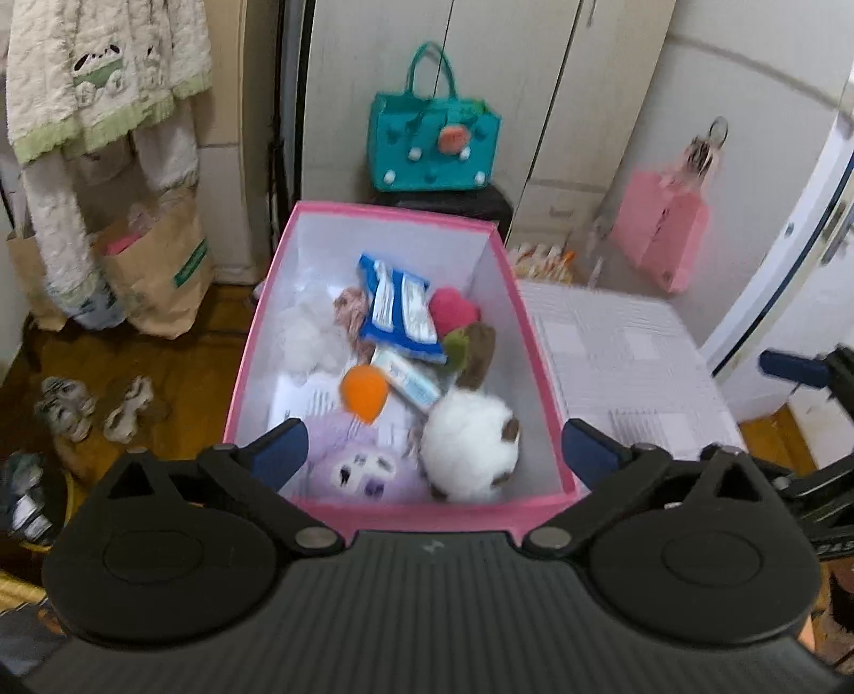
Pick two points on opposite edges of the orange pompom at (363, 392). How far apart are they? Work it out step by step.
Actual size ~ 4.1 cm
Endpoints: (341, 381), (385, 403)
Size in the image = sqrt((385 - 341)**2 + (403 - 381)**2) = 49 px
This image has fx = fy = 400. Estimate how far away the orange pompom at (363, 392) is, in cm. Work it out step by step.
Distance from the camera = focal length * actual size / size in the image = 400 * 4.1 / 49 = 33.5 cm
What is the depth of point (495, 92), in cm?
91.0
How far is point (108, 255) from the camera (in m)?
0.682
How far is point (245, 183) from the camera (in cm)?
102.8
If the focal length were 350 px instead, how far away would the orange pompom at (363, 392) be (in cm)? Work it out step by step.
Distance from the camera = focal length * actual size / size in the image = 350 * 4.1 / 49 = 29.3 cm
